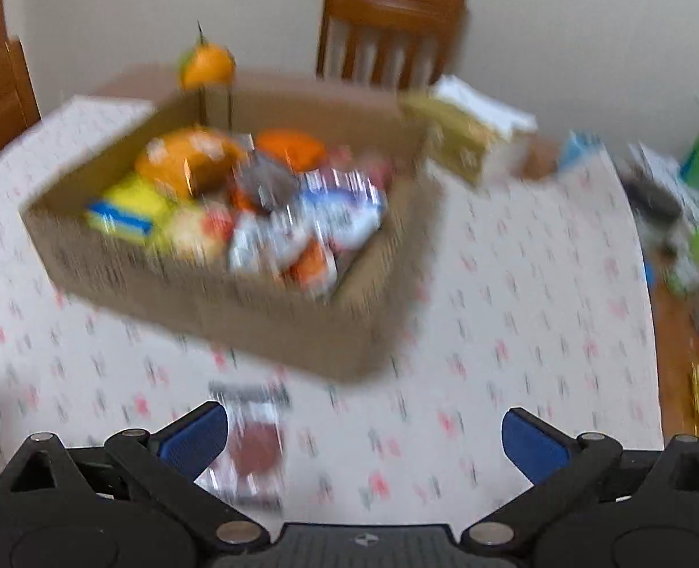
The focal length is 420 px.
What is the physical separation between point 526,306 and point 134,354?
0.980 feet

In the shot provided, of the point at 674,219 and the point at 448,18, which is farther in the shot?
the point at 448,18

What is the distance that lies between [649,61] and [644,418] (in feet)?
3.85

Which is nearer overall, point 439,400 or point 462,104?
point 439,400

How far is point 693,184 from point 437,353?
106.7cm

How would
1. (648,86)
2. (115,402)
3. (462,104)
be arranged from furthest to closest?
(648,86)
(462,104)
(115,402)

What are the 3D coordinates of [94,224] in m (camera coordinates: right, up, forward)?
(-0.202, 0.050, 0.295)

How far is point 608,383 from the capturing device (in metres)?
0.28

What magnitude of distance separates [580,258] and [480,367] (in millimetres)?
189

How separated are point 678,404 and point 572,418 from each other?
0.418 ft

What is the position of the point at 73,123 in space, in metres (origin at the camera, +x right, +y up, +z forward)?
(-0.385, 0.230, 0.477)

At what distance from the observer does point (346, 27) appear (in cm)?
106.3

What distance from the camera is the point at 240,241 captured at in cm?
29.5

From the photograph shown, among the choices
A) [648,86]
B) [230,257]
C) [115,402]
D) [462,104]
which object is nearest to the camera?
[115,402]

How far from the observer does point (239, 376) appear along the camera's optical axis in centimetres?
26.0

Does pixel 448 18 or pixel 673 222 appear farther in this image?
pixel 448 18

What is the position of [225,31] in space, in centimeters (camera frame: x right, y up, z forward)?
(-41.2, 83.5, 119.0)

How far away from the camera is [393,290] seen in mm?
324

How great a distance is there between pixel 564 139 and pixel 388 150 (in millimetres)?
1036

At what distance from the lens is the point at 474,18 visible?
1.00 m

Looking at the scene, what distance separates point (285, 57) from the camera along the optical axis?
1.22m

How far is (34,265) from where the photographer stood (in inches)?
11.84

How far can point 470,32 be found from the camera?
1030 mm
